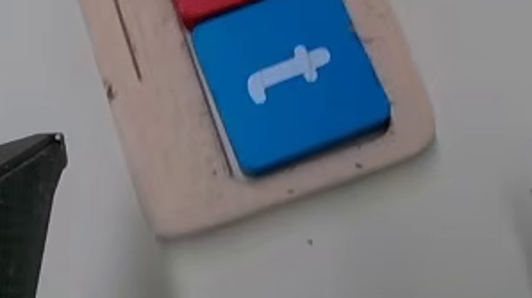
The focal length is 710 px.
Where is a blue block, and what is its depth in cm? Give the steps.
Location: (286, 66)
Endpoints: (262, 2), (320, 150)
Size in the image = √((320 - 262)² + (150 - 2)²) = 159 px
Physical size ≈ 3.2 cm
Depth = focal length × physical size / size in the image = 710 × 3.2 / 159 = 14.3 cm
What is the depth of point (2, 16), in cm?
15.2
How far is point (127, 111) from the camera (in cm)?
14.2
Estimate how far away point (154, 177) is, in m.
0.14
